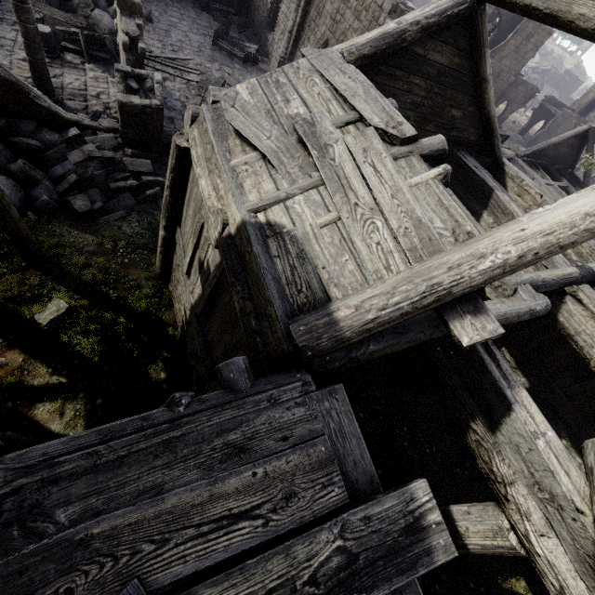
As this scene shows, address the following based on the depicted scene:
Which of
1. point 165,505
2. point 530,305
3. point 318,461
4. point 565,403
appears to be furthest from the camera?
point 565,403

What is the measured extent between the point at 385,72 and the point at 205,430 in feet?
22.5

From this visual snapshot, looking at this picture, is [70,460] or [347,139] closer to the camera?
[70,460]

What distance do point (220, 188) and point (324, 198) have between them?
59.8 inches

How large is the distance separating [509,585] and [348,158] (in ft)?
36.0

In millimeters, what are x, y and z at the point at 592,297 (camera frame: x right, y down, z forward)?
(5736, -9, 5781)

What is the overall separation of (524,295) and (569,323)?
211 centimetres

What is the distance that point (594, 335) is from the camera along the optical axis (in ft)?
18.9

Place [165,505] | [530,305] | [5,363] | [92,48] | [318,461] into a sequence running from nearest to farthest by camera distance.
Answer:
[165,505] < [318,461] < [530,305] < [5,363] < [92,48]

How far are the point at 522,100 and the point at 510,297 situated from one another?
50804 mm

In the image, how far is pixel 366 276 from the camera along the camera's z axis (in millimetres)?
3164

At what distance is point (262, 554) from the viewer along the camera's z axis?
192 centimetres

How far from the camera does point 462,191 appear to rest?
7.68 m

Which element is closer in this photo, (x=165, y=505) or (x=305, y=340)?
(x=165, y=505)

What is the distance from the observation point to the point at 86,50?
13.5 m

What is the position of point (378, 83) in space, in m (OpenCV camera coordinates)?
(1.61, -4.23, 5.88)

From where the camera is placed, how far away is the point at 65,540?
183cm

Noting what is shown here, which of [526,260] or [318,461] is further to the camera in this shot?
[526,260]

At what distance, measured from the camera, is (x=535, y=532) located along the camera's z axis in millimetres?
3250

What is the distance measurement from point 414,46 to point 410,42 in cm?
28

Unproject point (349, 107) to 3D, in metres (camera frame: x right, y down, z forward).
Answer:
(0.75, -2.75, 4.31)

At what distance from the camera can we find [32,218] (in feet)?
27.6

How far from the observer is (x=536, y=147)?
826 inches
